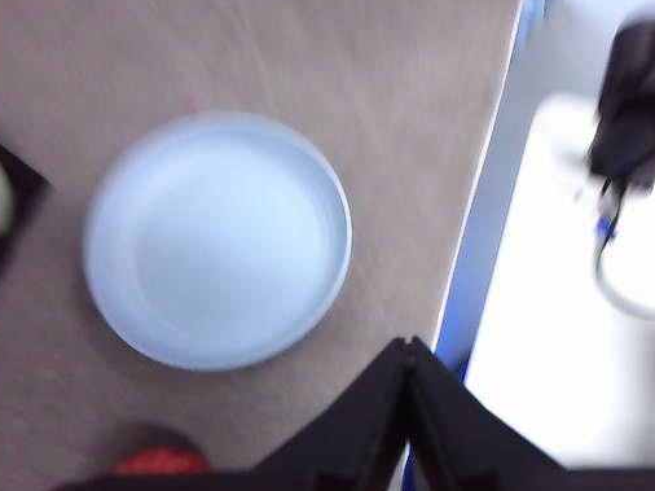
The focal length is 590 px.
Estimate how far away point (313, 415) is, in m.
0.434
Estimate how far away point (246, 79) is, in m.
0.517
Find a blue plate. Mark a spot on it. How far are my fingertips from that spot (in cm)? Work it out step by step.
Where the fingertips would meet: pixel (410, 379), depth ≈ 12.3 cm
Blue plate: pixel (218, 240), depth ≈ 46.7 cm
Ahead = object depth - fingertip depth = 46.7 - 12.3 = 34.4 cm
Right of the fingertips ≈ -15.0 cm
Down from the fingertips ≈ -2.8 cm
Total distance = √(ahead² + right² + down²) = √(34.4² + (-15.0)² + (-2.8)²) = 37.6 cm
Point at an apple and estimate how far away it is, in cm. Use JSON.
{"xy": [157, 459], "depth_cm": 39.0}
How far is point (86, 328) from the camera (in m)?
0.447
